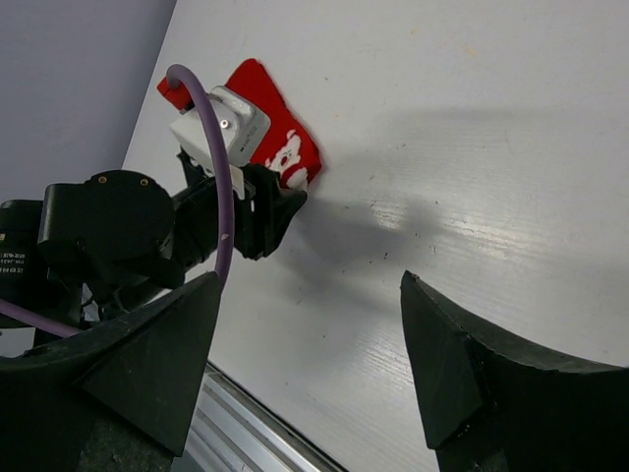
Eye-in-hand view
point 283,199/point 50,141 farther from lens: Point 50,141.
distance between point 233,110 and point 317,210: 17.5cm.
less depth (point 403,408 vs point 233,110): Point 233,110.
point 317,210 depth value: 40.3cm.
depth reading for point 467,165: 31.0cm.
Euclidean point 15,151–point 50,141: 5.8cm.
point 15,151 depth: 67.3cm.
